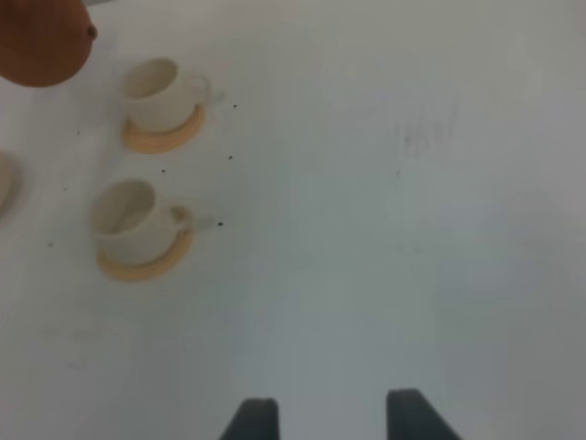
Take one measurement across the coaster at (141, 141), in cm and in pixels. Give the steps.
Actual span ~ 7.3 cm
Edge pixels: (124, 141), (203, 123)
Apparent span = sqrt((203 - 124)**2 + (141 - 123)**2) = 81 px
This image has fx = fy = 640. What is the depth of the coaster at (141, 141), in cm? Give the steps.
Distance = focal length * actual span / apparent span = 640 * 7.3 / 81 = 57.7 cm
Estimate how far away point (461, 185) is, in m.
0.478
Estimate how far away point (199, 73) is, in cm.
62.6
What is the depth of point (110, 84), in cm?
64.3
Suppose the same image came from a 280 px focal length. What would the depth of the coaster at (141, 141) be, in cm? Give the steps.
Distance = focal length * actual span / apparent span = 280 * 7.3 / 81 = 25.2 cm
